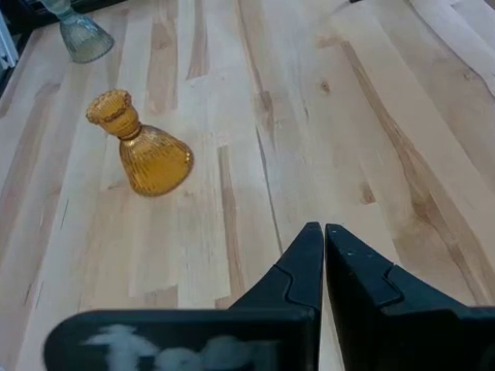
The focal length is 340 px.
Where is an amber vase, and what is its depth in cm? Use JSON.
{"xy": [156, 156], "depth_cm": 31.3}
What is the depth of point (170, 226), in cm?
30.6
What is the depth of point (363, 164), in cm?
30.2
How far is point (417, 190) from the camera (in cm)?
27.9
